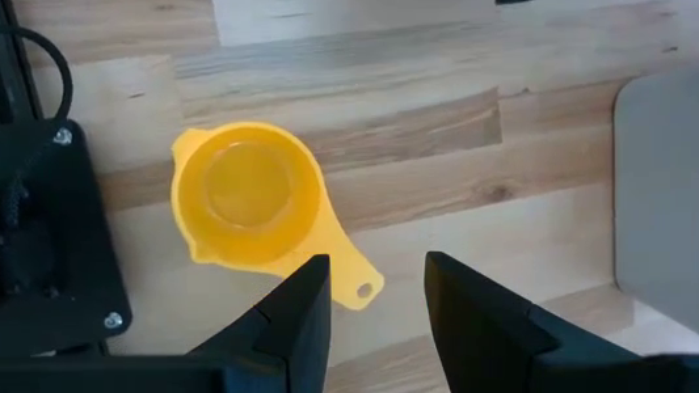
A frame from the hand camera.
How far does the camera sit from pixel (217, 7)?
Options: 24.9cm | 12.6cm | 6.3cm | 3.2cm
24.9cm
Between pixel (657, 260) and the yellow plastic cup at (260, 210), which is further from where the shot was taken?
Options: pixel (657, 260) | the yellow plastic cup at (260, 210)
pixel (657, 260)
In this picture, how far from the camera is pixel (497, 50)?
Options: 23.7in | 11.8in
11.8in
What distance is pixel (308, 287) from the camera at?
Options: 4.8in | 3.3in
3.3in
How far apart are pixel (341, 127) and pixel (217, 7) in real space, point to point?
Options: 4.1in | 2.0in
4.1in
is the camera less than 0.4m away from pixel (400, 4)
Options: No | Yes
Yes
